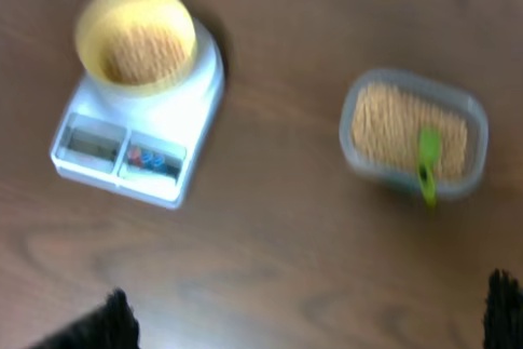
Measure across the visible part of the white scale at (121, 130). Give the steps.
True span ≈ 15.6 cm
Edges: (81, 80), (208, 127)
Span in pixels = sqrt((208 - 81)^2 + (127 - 80)^2) = 135 px
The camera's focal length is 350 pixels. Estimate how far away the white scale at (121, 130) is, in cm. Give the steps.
Distance from the camera = focal length * true span / span in pixels = 350 * 15.6 / 135 = 40.4 cm
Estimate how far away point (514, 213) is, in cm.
44.1
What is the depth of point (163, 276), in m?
0.389
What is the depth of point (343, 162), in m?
0.437
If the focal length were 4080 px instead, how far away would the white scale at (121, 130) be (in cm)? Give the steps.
Distance from the camera = focal length * true span / span in pixels = 4080 * 15.6 / 135 = 471.5 cm
